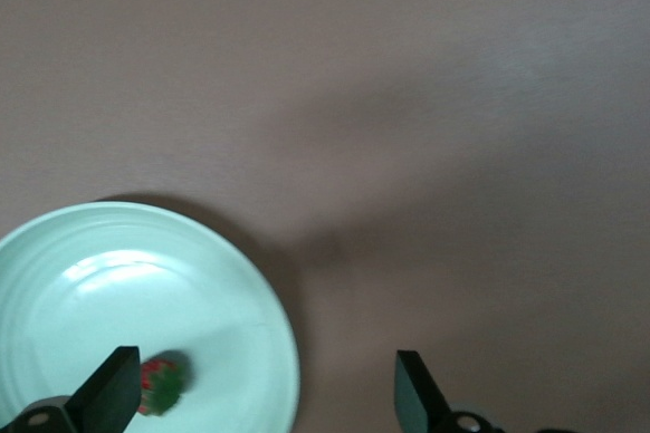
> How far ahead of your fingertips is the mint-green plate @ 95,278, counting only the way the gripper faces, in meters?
approx. 0.093 meters
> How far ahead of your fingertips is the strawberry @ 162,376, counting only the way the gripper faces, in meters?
approx. 0.079 meters
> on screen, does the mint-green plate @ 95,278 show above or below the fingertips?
above
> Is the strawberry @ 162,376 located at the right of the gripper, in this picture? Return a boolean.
false
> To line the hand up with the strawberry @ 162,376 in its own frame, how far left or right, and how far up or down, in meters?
0.066 meters left, 0.039 meters down
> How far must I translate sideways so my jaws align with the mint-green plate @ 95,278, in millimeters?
109 millimeters left
